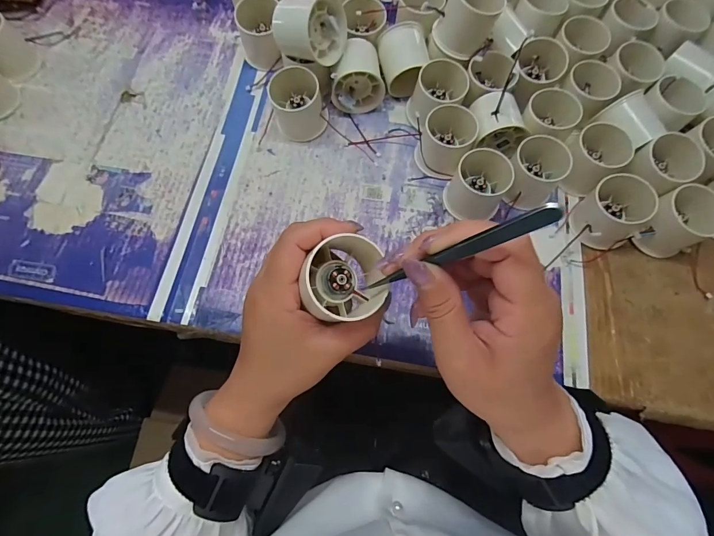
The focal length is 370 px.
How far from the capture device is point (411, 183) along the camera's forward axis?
15.39 inches

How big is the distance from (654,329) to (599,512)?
0.658 ft

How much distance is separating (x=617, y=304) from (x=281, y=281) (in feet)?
1.029

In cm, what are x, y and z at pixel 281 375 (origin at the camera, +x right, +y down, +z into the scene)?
(-4.7, 6.7, 23.4)

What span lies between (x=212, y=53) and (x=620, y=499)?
55.3 cm

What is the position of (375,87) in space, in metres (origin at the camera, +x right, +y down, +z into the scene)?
(0.019, -0.194, 0.403)

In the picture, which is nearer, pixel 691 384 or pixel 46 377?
pixel 691 384

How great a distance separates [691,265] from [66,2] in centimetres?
78.1

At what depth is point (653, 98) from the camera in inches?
14.73

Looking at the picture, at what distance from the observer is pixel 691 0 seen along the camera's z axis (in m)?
0.415

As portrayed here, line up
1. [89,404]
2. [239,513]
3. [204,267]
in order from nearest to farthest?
[239,513] < [204,267] < [89,404]

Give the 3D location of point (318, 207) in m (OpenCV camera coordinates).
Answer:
(-0.040, -0.062, 0.382)

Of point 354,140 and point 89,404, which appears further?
point 89,404

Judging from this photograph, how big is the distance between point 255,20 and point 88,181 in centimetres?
24.4

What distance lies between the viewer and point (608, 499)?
0.216 m

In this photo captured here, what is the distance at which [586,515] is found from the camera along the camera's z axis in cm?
21.7

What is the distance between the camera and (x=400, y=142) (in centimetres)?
41.0

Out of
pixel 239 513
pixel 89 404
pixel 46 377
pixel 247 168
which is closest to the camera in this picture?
pixel 239 513

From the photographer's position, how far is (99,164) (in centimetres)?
39.6

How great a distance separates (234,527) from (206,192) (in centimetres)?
29.7

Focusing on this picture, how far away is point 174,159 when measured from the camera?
40.1 cm

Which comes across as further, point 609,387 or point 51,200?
point 51,200

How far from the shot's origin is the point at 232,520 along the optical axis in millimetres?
255
